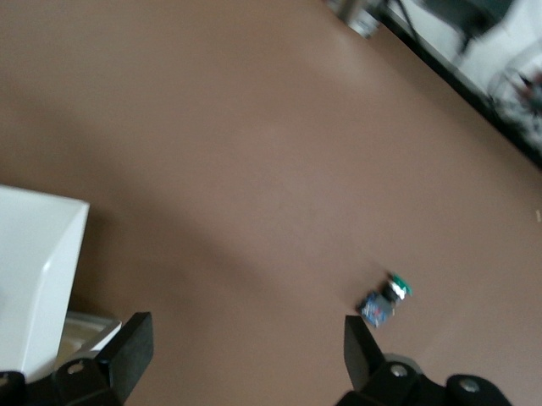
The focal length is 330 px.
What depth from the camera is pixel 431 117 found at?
1.670 ft

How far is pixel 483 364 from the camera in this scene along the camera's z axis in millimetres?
512

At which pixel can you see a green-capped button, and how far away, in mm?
[384,301], 474 mm

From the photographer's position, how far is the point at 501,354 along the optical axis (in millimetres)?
513

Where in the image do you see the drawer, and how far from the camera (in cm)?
[35,279], 33.2 cm

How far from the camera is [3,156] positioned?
47.2cm

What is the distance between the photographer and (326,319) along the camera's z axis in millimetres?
498

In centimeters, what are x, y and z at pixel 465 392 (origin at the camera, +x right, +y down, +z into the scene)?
(5.5, 5.4, 9.3)

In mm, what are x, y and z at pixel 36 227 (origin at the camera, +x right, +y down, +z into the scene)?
(-243, 23, 334)

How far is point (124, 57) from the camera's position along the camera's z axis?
48.3 centimetres

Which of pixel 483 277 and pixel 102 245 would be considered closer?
pixel 102 245

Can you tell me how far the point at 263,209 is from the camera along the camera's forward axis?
0.49 meters

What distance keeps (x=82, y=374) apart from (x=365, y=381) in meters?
0.10

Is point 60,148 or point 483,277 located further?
point 483,277

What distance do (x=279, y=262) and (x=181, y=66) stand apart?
329 mm

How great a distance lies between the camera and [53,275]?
1.119ft

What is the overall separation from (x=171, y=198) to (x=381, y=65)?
380mm

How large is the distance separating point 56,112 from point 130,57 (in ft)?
0.45
